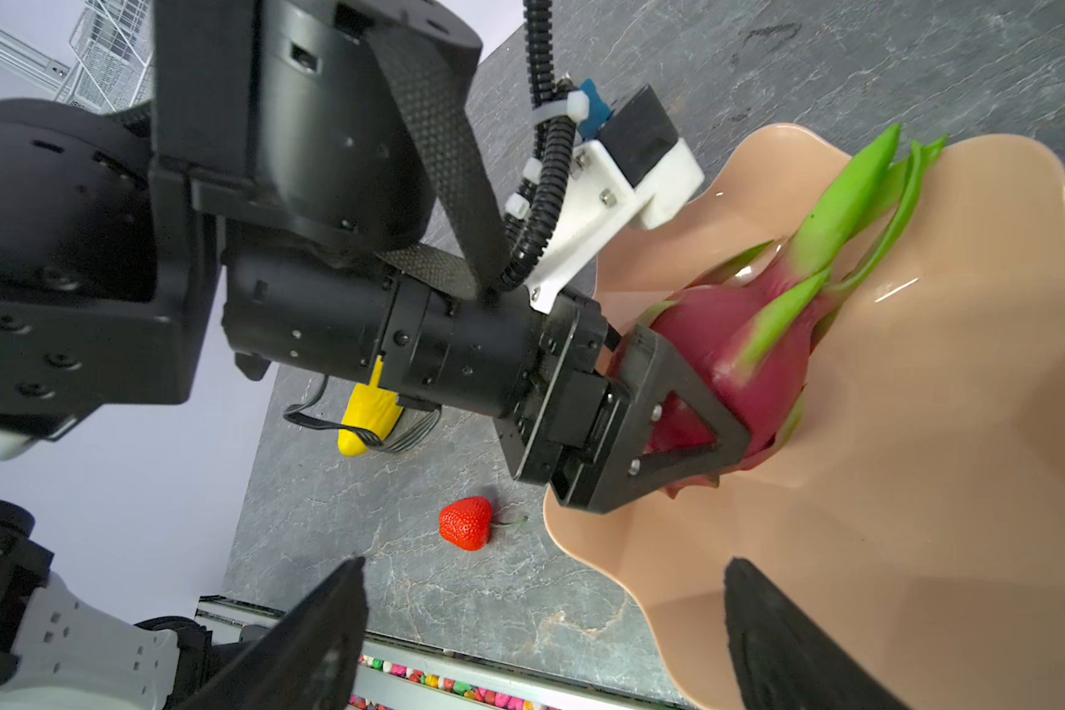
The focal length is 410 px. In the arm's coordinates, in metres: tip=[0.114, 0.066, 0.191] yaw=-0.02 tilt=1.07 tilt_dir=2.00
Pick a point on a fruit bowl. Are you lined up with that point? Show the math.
Fruit bowl: at (907, 503)
Where the gripper would land if lowered straight down: (751, 565)
Error right in the picture ≈ 0.073 m
Error up in the picture ≈ 0.022 m
Picture right, in the arm's axes = (cos(yaw), sin(yaw)) = (cos(-0.02), sin(-0.02)) = (1.000, -0.020)
Picture up, in the arm's axes = (-sin(yaw), cos(yaw)) = (0.020, 1.000)
Move = error right × picture right + error up × picture up = 0.073 × (1.000, -0.020) + 0.022 × (0.020, 1.000) = (0.073, 0.021) m
Target = tip + move = (0.114, 0.066) + (0.073, 0.021) = (0.187, 0.087) m
Length of the move = √(0.073² + 0.021²) = 0.076 m
Lined up (within 0.02 m)? 0.076 ≥ 0.02, so no
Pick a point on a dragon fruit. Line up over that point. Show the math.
Dragon fruit: at (754, 347)
Where the gripper would land if lowered straight down: (751, 565)
Error right in the picture ≈ 0.039 m
Error up in the picture ≈ 0.077 m
Picture right, in the arm's axes = (cos(yaw), sin(yaw)) = (cos(-0.02), sin(-0.02)) = (1.000, -0.020)
Picture up, in the arm's axes = (-sin(yaw), cos(yaw)) = (0.020, 1.000)
Move = error right × picture right + error up × picture up = 0.039 × (1.000, -0.020) + 0.077 × (0.020, 1.000) = (0.041, 0.076) m
Target = tip + move = (0.114, 0.066) + (0.041, 0.076) = (0.155, 0.142) m
Length of the move = √(0.041² + 0.076²) = 0.086 m
Already lined up (within 0.02 m)? 0.086 ≥ 0.02, so no
